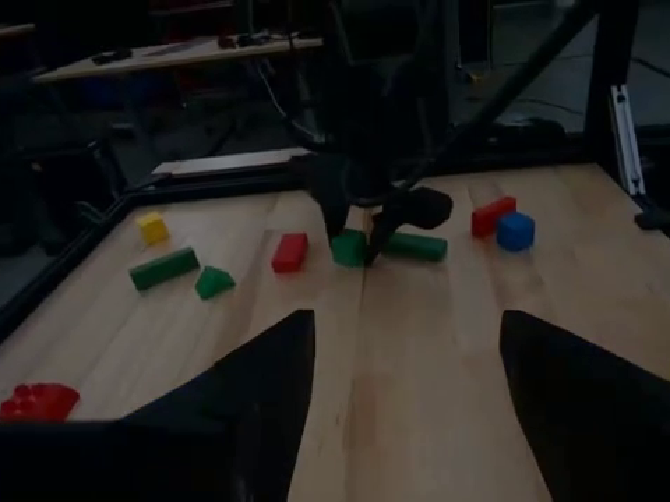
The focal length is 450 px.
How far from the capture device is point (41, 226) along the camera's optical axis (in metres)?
2.518

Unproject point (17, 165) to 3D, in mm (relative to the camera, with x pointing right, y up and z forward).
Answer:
(-1567, 425, 2362)

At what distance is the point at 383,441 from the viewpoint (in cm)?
32.7

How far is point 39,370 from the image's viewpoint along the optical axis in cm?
46.5

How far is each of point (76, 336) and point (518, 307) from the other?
45.9 cm

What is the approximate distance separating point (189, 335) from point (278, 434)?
0.417 m

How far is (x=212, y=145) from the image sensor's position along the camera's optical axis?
3.431 metres

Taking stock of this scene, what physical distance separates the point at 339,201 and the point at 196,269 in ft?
0.781

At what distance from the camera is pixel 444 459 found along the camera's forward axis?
0.307 m

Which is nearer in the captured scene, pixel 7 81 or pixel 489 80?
pixel 7 81

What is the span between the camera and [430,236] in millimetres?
547

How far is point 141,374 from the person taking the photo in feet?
1.420

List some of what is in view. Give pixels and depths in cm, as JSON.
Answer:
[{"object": "green bar", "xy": [420, 247], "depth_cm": 50.6}, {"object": "cube", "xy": [348, 250], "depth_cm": 51.5}]

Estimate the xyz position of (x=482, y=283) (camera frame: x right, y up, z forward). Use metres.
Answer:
(0.152, -0.034, 0.455)

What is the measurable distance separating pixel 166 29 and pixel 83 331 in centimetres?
335.9

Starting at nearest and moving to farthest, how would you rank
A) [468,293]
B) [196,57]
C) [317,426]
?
[317,426]
[468,293]
[196,57]

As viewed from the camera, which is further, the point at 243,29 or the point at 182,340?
the point at 243,29

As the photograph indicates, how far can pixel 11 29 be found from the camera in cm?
325.2
